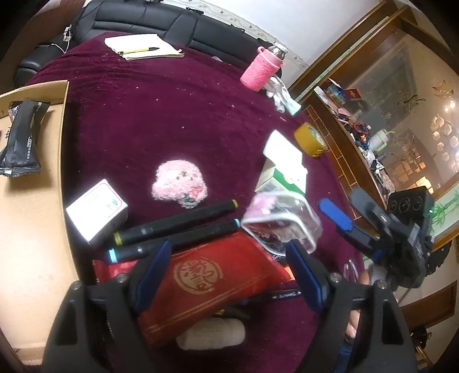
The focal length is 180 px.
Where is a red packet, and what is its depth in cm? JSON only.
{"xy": [212, 287], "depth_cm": 12.0}
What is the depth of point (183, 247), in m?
0.162
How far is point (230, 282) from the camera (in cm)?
12.9
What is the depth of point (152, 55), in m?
0.311
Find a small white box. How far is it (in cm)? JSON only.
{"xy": [97, 212], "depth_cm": 10.8}
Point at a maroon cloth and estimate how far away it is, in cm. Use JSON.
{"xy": [143, 115], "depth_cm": 22.3}
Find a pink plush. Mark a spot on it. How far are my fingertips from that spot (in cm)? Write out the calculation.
Where the fingertips would meet: at (228, 239), depth ≈ 13.1 cm
Pink plush: at (179, 184), depth ≈ 17.6 cm
Forward = object depth − fingertip depth = 17.6 − 13.1 = 4.5 cm
Right of the fingertips ≈ -5.0 cm
Down from the fingertips ≈ -4.4 cm
Total distance = √(forward² + right² + down²) = √(4.5² + (-5.0)² + (-4.4)²) = 8.0 cm
